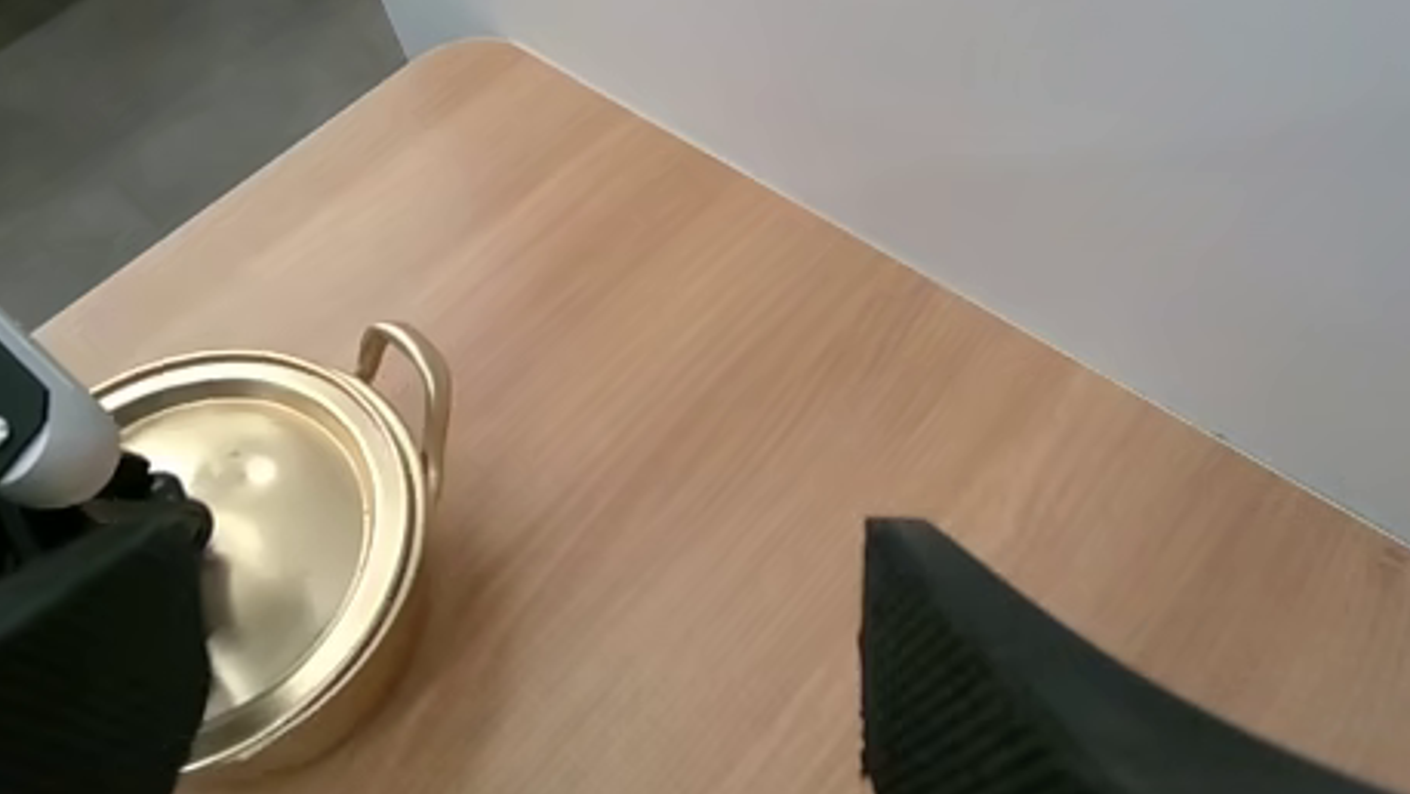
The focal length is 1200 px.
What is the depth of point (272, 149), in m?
1.897
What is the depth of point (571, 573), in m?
0.487
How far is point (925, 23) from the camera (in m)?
0.454
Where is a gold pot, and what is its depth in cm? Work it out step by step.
Pixel: (303, 460)
Opposite edges: (265, 354), (353, 725)
Apparent size = √((353 - 265)² + (725 - 354)²) = 381 px
Real size ≈ 14.7 cm
Distance from the camera = focal length × real size / apparent size = 1200 × 14.7 / 381 = 46.3 cm
